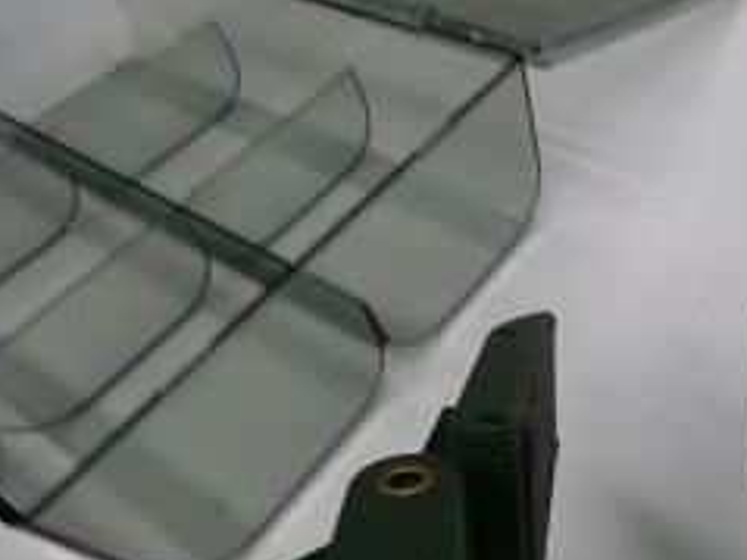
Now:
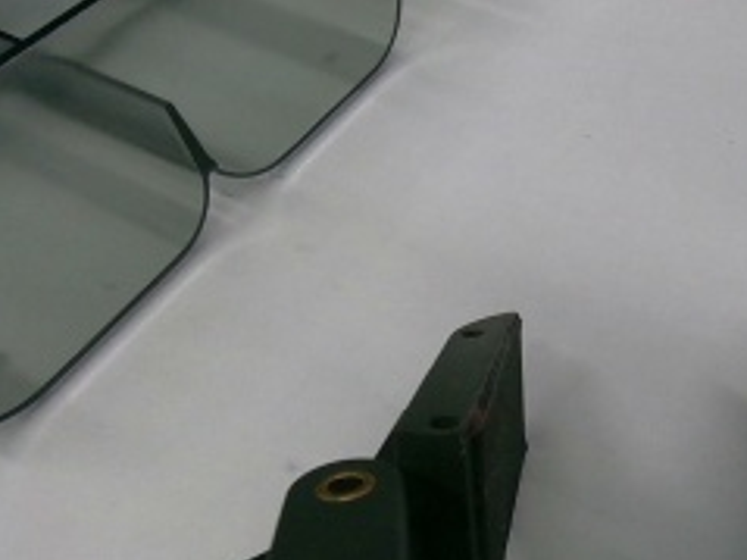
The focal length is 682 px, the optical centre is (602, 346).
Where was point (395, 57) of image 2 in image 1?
[534, 225]
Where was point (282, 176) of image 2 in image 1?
[440, 340]
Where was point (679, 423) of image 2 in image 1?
out of view
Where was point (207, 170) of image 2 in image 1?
[384, 343]
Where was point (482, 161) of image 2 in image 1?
[611, 327]
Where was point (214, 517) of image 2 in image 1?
out of view
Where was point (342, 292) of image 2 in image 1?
hidden
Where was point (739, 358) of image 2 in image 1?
out of view
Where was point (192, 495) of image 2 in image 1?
out of view
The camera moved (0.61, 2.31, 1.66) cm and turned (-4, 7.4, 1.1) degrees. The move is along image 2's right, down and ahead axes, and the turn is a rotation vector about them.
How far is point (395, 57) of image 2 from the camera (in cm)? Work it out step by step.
Match in image 1: (534, 225)
Lens distortion: small
Without the rotation = (534, 225) rotated by (4, -7.4, -1.1) degrees = (439, 174)
Shift in y = 174 − 57 = 117 px
Pixels from centre = 174 − 346 = -172 px
Depth = (focal length × move down − pixels from centre × move ahead) ÷ shift = (682 × 2.31 − (-172) × 1.66) ÷ 117 = (1575.42 − (-285.52)) ÷ 117 = 1860.94 ÷ 117 = 15.9 cm
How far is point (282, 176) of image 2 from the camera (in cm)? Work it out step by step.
Match in image 1: (440, 340)
Lens distortion: small
Without the rotation = (440, 340) rotated by (4, -7.4, -1.1) degrees = (342, 295)
Shift in y = 295 − 176 = 119 px
Pixels from centre = 295 − 346 = -51 px
Depth = (focal length × move down − pixels from centre × move ahead) ÷ shift = (682 × 2.31 − (-51) × 1.66) ÷ 119 = (1575.42 − (-84.66)) ÷ 119 = 1660.08 ÷ 119 = 14.0 cm
